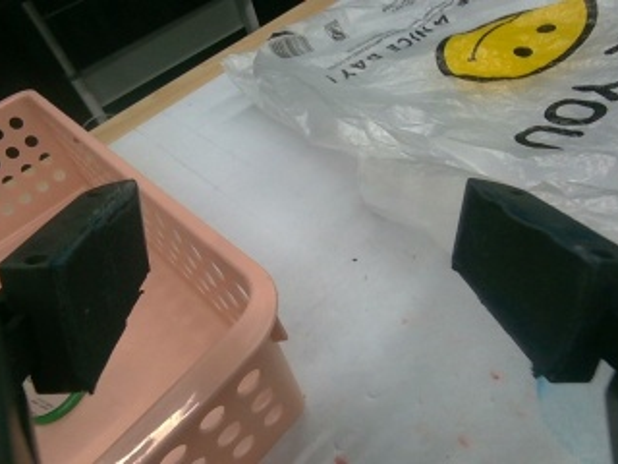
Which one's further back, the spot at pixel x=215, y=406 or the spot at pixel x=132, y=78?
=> the spot at pixel x=132, y=78
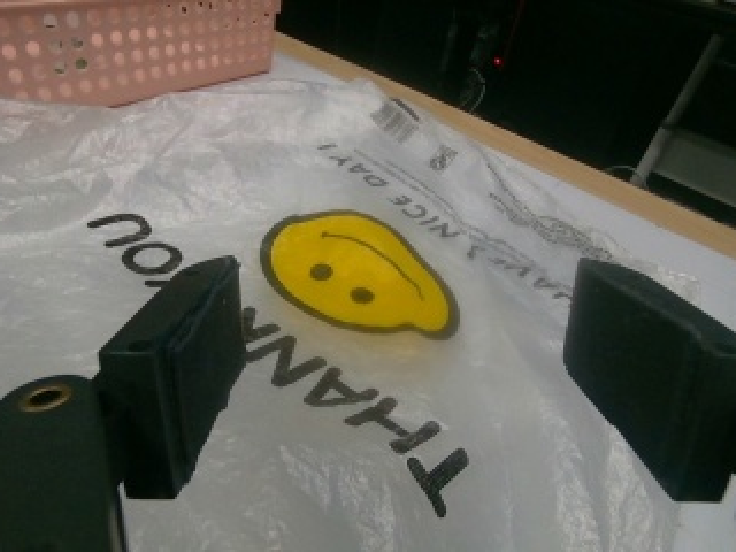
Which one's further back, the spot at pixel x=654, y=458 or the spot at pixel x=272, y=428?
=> the spot at pixel x=272, y=428
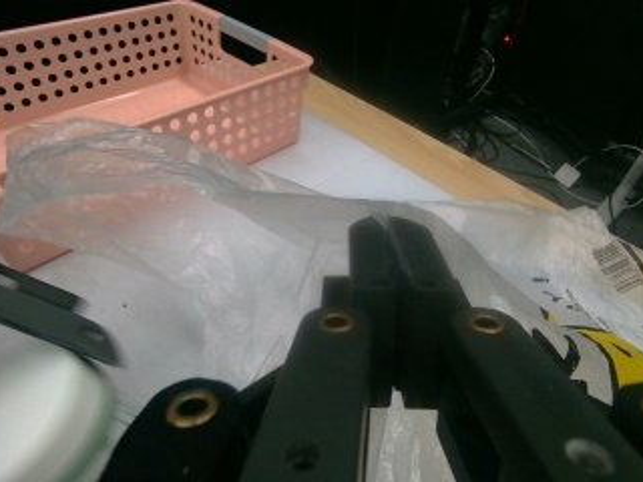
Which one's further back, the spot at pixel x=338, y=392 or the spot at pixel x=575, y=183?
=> the spot at pixel x=575, y=183
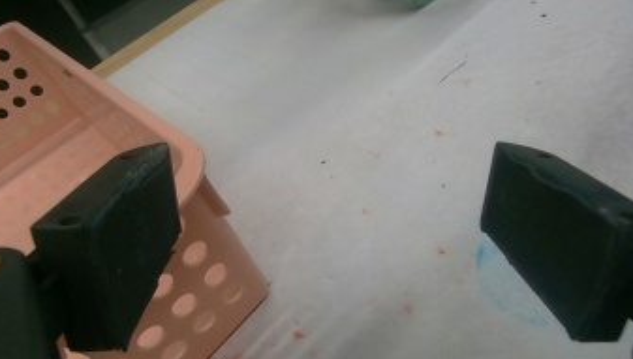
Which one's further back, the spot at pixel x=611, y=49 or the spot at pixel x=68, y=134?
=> the spot at pixel x=68, y=134
